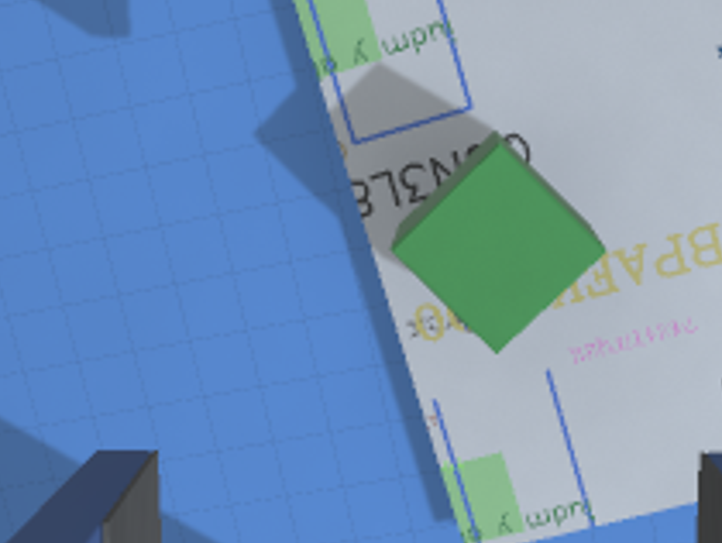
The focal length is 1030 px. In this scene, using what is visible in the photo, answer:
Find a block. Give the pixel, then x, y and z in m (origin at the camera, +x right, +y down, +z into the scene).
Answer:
[496,242], at (0.031, -0.007, 0.237)

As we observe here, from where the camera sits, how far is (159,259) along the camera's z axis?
11.67 inches

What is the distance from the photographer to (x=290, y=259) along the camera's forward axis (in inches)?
11.52

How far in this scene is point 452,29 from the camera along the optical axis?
263 mm

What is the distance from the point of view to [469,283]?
0.788 feet

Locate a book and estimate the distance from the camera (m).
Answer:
(648, 135), 0.263 m

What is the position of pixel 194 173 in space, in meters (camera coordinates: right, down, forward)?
(-0.047, -0.028, 0.290)

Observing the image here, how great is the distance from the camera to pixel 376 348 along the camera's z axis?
0.30 meters

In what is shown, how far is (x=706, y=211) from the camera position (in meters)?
0.27

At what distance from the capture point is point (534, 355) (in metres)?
0.28

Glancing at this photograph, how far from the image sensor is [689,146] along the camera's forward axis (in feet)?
0.86
